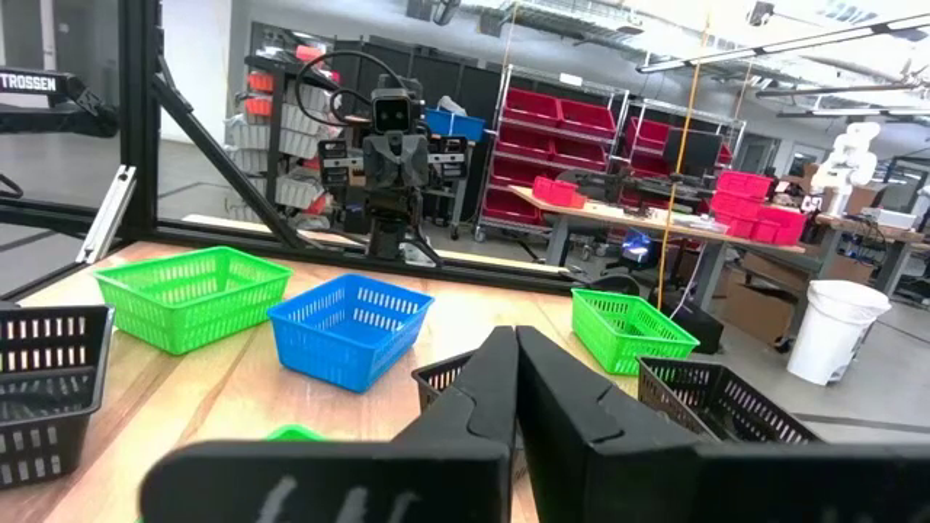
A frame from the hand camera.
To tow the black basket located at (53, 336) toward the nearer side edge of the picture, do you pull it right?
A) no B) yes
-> A
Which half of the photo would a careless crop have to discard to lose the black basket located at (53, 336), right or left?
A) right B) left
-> B
